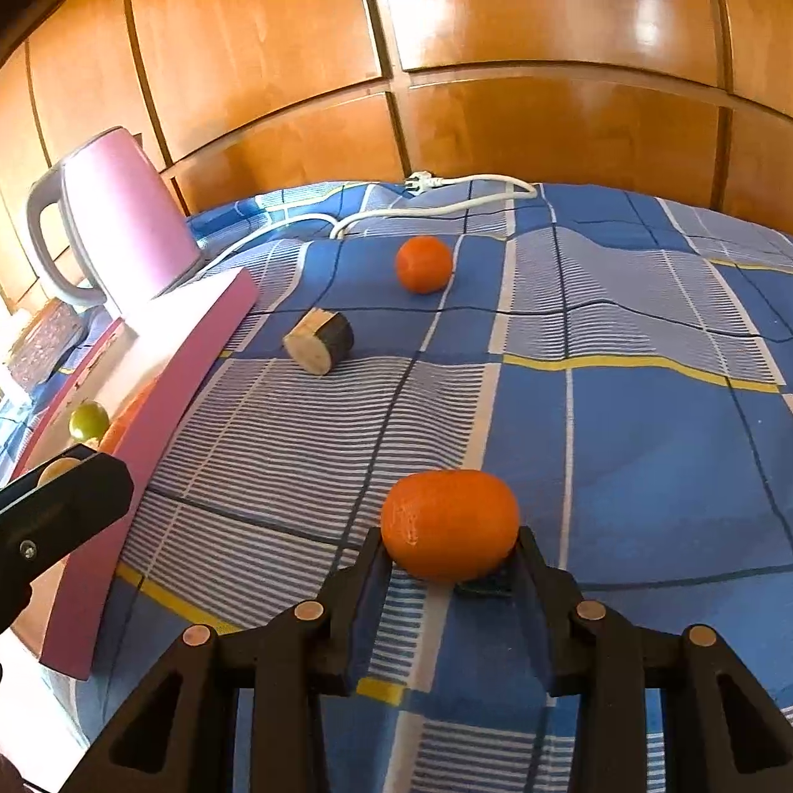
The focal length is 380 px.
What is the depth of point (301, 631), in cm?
6.9
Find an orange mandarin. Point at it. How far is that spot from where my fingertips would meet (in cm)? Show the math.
Where the fingertips would meet: at (451, 540), depth ≈ 12.9 cm
Orange mandarin: at (449, 525), depth ≈ 9.8 cm
Forward = object depth - fingertip depth = 9.8 - 12.9 = -3.1 cm
Right of the fingertips ≈ -0.1 cm
Down from the fingertips ≈ -1.3 cm
Straight-line distance = √(forward² + right² + down²) = √((-3.1)² + (-0.1)² + (-1.3)²) = 3.4 cm
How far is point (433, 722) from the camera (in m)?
0.090
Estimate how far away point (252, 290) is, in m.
0.261
